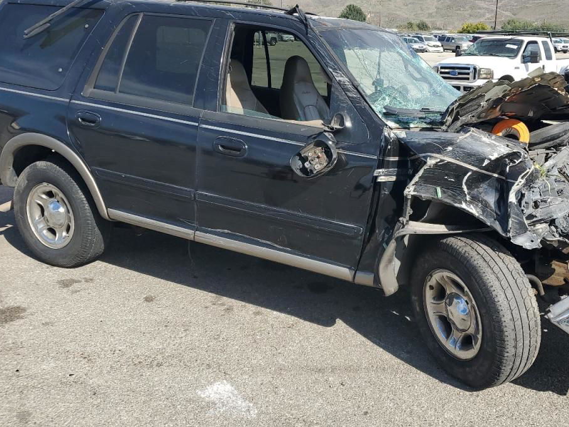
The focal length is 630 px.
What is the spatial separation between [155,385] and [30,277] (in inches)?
73.8

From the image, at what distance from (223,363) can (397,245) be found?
1.21 metres

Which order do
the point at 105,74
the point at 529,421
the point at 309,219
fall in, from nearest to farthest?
the point at 529,421, the point at 309,219, the point at 105,74

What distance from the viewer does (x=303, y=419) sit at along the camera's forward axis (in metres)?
3.20

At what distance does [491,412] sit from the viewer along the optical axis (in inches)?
128

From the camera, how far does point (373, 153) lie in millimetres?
3535

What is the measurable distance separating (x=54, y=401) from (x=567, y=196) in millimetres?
2897

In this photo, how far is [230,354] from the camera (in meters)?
3.82

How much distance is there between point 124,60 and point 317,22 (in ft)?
4.56

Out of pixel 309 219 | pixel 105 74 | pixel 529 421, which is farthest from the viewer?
pixel 105 74

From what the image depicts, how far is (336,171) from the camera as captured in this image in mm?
3639

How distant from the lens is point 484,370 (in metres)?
3.30

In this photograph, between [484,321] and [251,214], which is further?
[251,214]

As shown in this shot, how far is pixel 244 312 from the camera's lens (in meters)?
4.35

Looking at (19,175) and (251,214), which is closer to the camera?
(251,214)

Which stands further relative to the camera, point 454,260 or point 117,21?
point 117,21

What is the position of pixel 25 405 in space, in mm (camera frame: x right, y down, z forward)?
(-1290, 960, 3296)

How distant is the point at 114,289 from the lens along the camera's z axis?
470 centimetres

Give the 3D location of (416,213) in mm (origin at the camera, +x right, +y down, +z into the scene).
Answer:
(738, 0, 3505)

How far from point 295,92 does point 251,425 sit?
2.28m

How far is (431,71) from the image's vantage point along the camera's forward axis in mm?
4901

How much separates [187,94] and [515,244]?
227 cm

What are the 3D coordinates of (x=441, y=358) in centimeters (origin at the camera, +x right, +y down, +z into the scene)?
(89, 82, 357)
